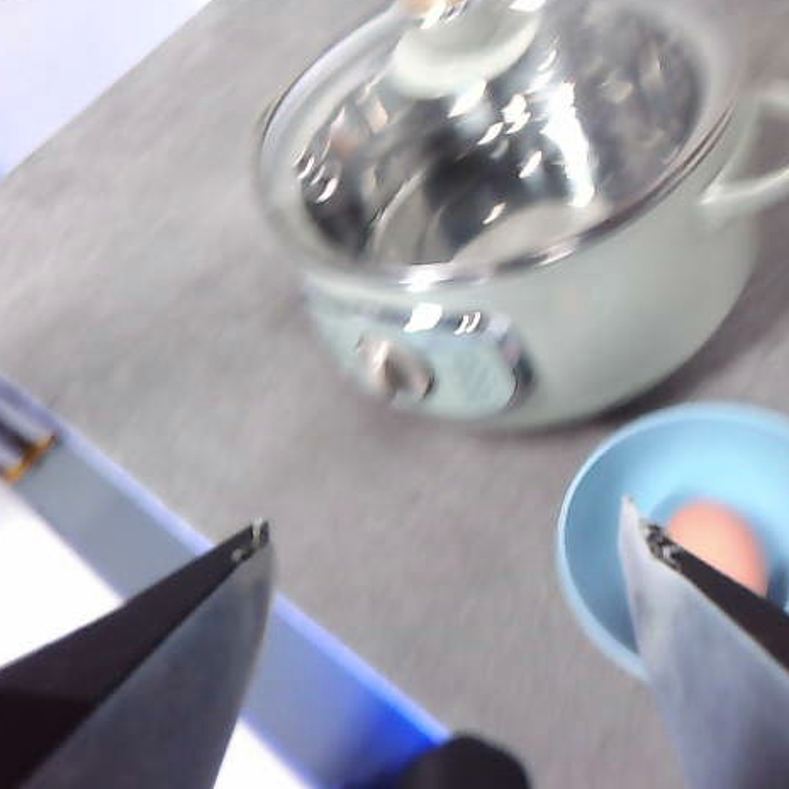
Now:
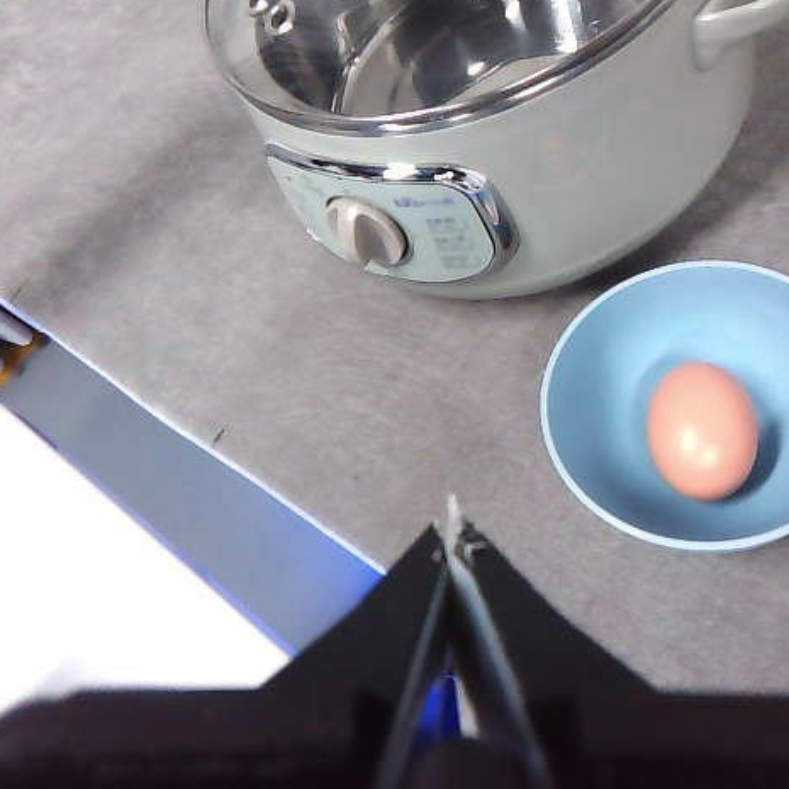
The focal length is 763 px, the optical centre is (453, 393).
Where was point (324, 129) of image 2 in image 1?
[358, 275]
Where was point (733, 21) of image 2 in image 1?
[735, 201]
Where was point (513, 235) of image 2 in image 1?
[532, 375]
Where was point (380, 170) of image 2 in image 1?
[410, 312]
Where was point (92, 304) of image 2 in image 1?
[125, 418]
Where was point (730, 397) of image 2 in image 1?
[741, 540]
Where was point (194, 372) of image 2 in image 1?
[219, 489]
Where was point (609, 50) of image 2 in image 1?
[624, 219]
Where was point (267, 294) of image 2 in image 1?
[294, 415]
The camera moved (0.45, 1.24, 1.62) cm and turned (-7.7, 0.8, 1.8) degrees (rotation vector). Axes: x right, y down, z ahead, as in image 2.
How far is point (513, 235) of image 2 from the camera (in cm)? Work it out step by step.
In image 1: (532, 375)
Lens distortion: small
With the camera's turn undone = (532, 375) rotated by (7.7, -0.8, -1.8) degrees = (520, 269)
Shift in y = 269 - 235 = 34 px
Pixels from centre = 269 - 393 = -124 px
Depth = (focal length × move down - pixels from centre × move ahead) / shift = (763 × 1.24 - (-124) × 1.62) / 34 = (946.12 - (-200.88)) / 34 = 1147 / 34 = 33.7 cm
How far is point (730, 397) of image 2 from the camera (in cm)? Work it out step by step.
In image 1: (741, 540)
Lens distortion: small
With the camera's turn undone = (741, 540) rotated by (7.7, -0.8, -1.8) degrees = (727, 427)
Shift in y = 427 - 397 = 30 px
Pixels from centre = 427 - 393 = 34 px
Depth = (focal length × move down - pixels from centre × move ahead) / shift = (763 × 1.24 - 34 × 1.62) / 30 = (946.12 - 55.08) / 30 = 891.04 / 30 = 29.7 cm
